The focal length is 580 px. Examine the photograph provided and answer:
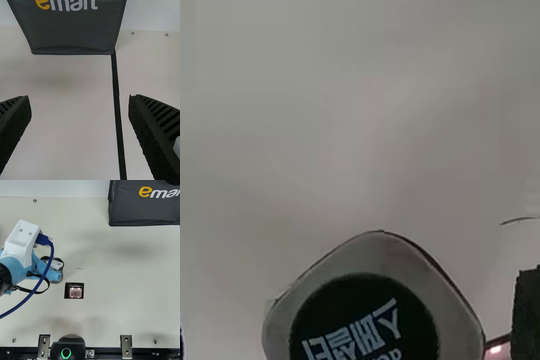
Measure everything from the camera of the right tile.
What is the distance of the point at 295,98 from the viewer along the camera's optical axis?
0.34 meters

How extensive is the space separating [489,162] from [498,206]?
0.03 metres

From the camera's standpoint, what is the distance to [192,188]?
0.33 metres

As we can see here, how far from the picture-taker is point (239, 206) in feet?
1.06

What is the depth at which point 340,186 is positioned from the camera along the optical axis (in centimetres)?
32.2

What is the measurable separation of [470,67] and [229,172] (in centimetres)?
14.9

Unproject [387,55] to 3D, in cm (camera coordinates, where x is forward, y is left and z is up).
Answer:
(33.6, -1.6, 7.1)

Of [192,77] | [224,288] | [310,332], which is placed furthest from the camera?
[192,77]

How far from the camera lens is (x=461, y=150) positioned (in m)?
0.32

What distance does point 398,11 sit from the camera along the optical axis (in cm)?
34.2

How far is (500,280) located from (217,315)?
0.510 ft

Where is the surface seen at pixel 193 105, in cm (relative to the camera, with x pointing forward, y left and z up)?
(33.9, 9.5, 4.2)

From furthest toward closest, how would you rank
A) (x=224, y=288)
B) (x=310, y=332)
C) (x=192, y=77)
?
(x=192, y=77)
(x=224, y=288)
(x=310, y=332)

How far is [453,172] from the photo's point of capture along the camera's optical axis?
1.043 ft

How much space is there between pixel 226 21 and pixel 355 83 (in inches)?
3.39

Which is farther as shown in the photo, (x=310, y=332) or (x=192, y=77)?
(x=192, y=77)

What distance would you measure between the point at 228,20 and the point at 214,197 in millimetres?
106

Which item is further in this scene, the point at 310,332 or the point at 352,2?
the point at 352,2

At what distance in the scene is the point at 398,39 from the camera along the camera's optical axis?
338mm

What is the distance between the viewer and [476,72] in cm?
33.0

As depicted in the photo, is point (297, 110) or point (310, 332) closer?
point (310, 332)

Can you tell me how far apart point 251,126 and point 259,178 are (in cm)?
3.1

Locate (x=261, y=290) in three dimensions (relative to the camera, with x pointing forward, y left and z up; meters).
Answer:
(0.312, 0.054, -0.061)
